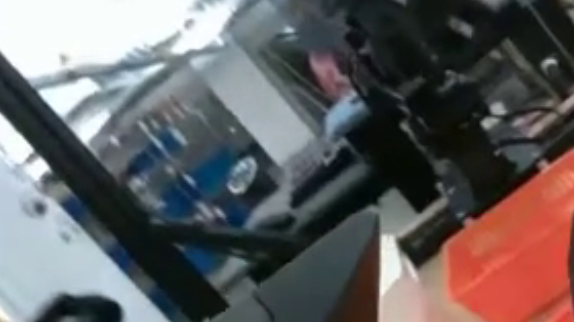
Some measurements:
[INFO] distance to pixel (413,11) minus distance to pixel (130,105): -3.43 meters.
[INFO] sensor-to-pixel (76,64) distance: 3.96 meters.
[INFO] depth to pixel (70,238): 3.68 meters.
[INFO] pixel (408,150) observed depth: 1.17 meters.
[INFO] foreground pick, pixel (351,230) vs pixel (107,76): Pixel (351,230).
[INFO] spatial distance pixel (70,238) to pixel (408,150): 2.85 meters.
